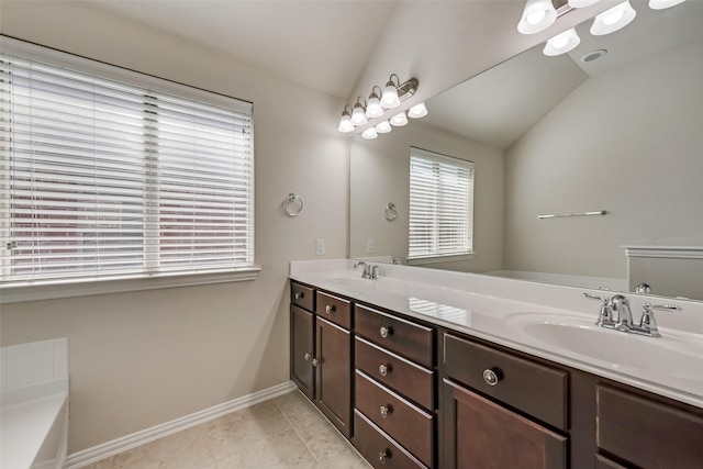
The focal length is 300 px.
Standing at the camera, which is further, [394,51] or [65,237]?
[394,51]

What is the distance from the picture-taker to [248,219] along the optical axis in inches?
80.0

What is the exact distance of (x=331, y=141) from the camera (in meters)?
2.37

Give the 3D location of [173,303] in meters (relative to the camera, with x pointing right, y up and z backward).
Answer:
(-1.06, -0.41, -1.76)

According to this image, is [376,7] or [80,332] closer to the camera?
[80,332]

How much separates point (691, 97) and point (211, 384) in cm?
260

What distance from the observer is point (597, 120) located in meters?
1.16

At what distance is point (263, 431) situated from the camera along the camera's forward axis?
177cm

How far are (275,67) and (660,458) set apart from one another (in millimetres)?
2477

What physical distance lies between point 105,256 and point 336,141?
65.9 inches

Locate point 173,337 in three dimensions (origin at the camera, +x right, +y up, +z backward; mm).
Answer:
(-1059, -612, -1769)

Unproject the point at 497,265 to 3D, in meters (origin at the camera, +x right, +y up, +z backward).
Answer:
(0.72, -0.15, -1.48)

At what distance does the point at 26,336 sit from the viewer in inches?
55.0

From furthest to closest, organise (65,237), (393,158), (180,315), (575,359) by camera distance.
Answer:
(393,158) > (180,315) > (65,237) > (575,359)

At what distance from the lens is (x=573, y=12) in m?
1.19

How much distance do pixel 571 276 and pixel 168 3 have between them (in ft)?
7.83

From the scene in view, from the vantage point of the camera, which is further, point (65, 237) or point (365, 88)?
point (365, 88)

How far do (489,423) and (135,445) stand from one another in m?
1.86

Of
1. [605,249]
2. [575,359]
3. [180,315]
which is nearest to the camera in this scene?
[575,359]

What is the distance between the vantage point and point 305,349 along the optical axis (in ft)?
6.50

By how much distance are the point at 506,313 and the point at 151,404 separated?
196cm

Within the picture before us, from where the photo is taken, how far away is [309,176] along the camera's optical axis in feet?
7.40

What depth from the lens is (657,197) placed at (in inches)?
40.0
